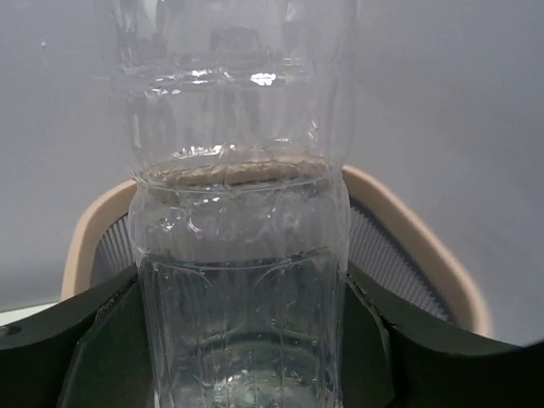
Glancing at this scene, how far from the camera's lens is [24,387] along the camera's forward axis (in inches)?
2.35

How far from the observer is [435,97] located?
476mm

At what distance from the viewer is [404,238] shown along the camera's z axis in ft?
1.033

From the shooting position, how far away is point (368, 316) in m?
0.094

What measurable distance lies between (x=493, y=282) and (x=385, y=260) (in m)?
0.168

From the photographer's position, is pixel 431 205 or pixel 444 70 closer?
pixel 444 70

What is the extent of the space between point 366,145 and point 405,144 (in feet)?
0.292

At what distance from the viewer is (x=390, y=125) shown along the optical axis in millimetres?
556

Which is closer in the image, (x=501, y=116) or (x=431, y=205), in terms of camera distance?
(x=501, y=116)

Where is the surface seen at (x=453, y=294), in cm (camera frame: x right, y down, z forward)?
(11.9, 5.9, 26.5)

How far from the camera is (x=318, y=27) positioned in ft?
1.914

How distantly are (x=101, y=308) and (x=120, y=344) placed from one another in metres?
0.015

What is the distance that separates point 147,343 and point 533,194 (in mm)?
383

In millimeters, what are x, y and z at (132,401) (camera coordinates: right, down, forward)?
(-38, 53, 107)

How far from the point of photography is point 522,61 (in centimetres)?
37.2

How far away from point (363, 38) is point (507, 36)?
0.783 ft

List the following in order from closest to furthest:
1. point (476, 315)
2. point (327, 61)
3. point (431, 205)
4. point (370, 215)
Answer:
point (476, 315)
point (370, 215)
point (431, 205)
point (327, 61)

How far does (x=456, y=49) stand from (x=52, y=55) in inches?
18.05

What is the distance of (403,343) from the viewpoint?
0.234ft

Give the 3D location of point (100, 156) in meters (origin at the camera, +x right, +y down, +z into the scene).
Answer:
(-0.238, -0.066, 0.561)

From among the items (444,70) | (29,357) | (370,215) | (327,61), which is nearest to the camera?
(29,357)

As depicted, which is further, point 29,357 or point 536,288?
point 536,288

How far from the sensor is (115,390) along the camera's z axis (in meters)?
0.095
